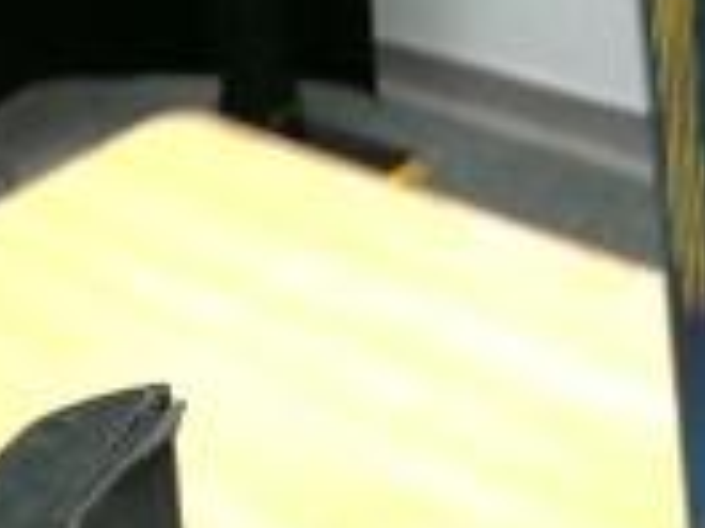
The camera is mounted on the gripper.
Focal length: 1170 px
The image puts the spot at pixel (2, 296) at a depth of 53 cm.
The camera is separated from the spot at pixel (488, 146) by 183 cm.
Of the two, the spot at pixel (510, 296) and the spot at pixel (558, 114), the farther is the spot at pixel (558, 114).
